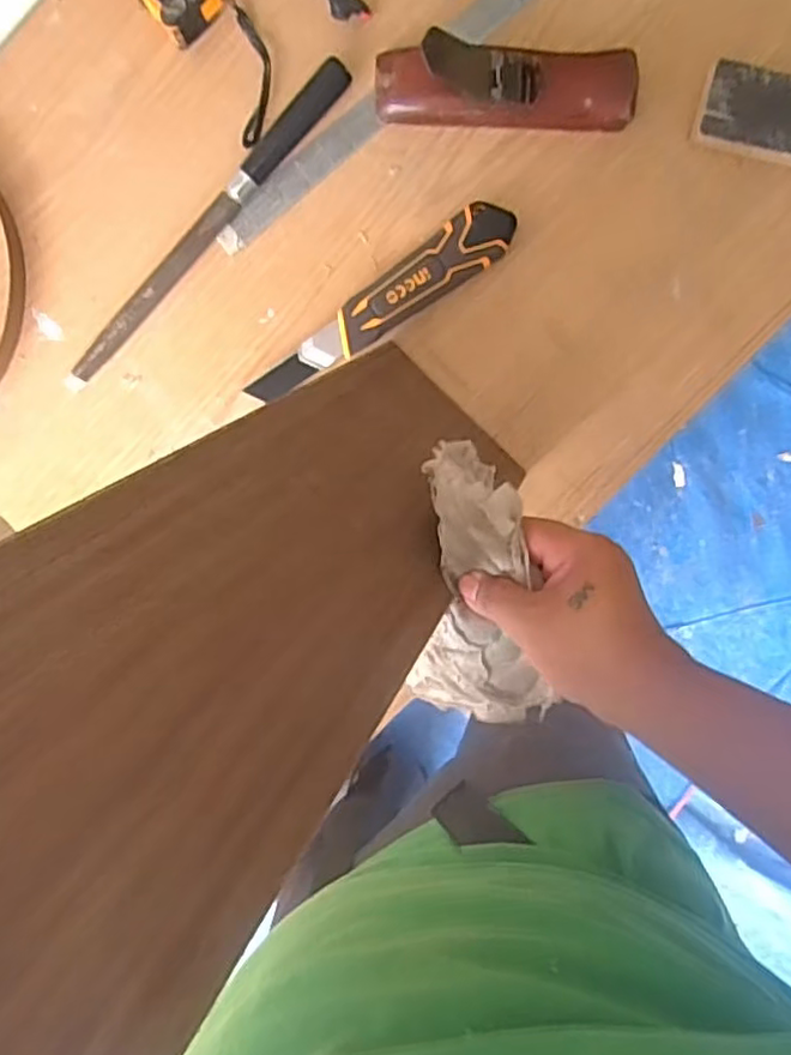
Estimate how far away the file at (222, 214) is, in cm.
60.5
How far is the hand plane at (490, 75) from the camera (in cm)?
56.9
